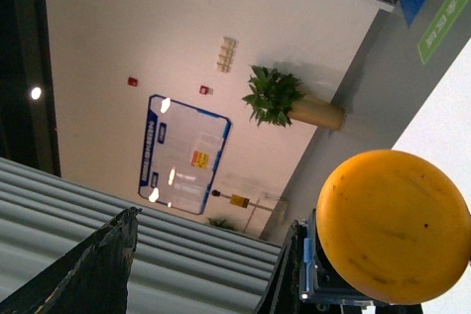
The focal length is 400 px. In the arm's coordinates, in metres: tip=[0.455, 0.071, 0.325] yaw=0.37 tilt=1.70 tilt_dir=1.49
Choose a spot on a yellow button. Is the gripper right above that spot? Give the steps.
Yellow button: pixel (397, 227)
Spot straight below the gripper: (313, 228)
Offset right in the picture ≈ 0.008 m
Offset up in the picture ≈ -0.012 m
Picture right, in the arm's axes = (cos(yaw), sin(yaw)) = (cos(0.37), sin(0.37)) = (0.932, 0.362)
Picture up, in the arm's axes = (-sin(yaw), cos(yaw)) = (-0.362, 0.932)
Move = offset right × picture right + offset up × picture up = 0.008 × (0.932, 0.362) + (-0.012) × (-0.362, 0.932) = (0.012, -0.008) m
New position = tip + move = (0.455, 0.071) + (0.012, -0.008) = (0.467, 0.063) m
Distance to move = √(0.012² + (-0.008)²) = 0.014 m
Lined up (within 0.02 m)? 0.014 < 0.02, so yes
